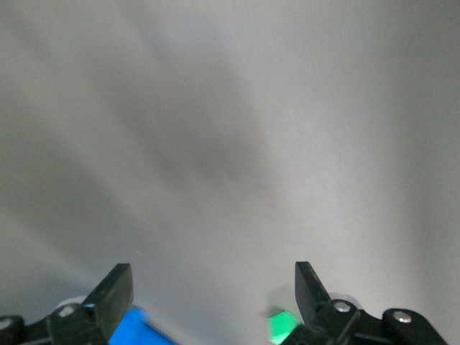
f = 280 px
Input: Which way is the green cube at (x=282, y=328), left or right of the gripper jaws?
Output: right
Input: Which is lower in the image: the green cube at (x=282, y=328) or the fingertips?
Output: the green cube at (x=282, y=328)
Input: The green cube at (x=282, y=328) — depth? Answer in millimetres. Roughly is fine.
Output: 439 millimetres
